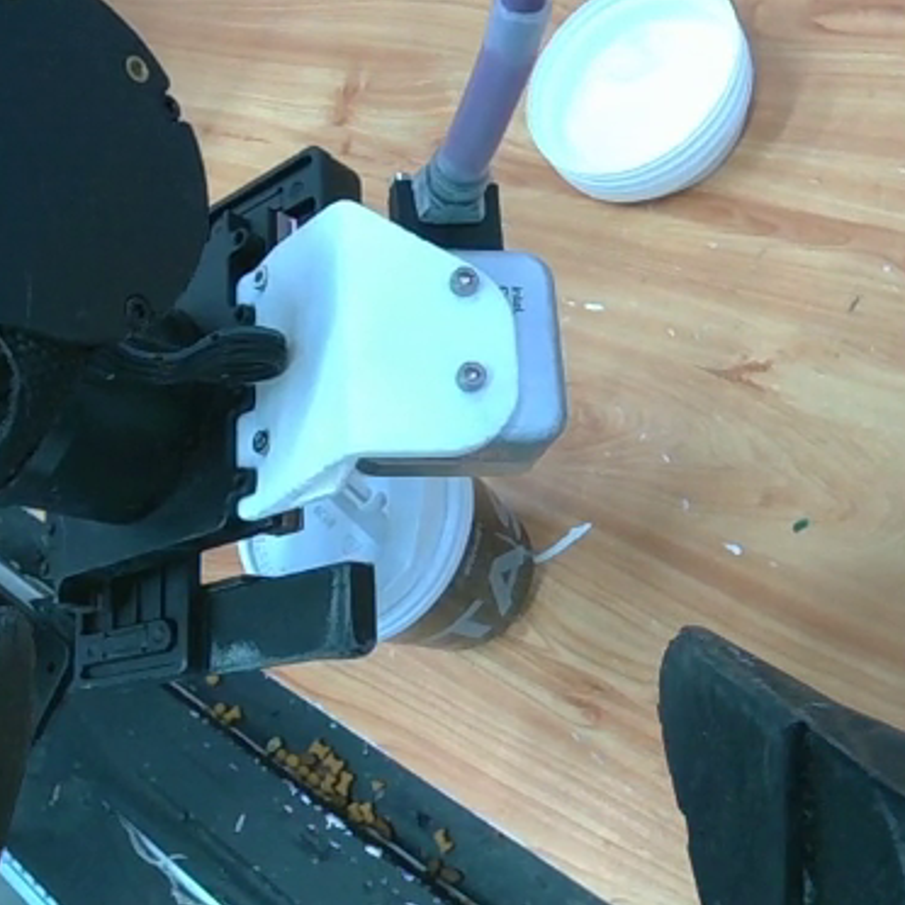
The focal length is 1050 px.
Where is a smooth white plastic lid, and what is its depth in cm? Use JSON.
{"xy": [643, 76], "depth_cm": 44.2}
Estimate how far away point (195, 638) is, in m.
0.263
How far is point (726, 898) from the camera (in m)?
0.117
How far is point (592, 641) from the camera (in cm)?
41.0
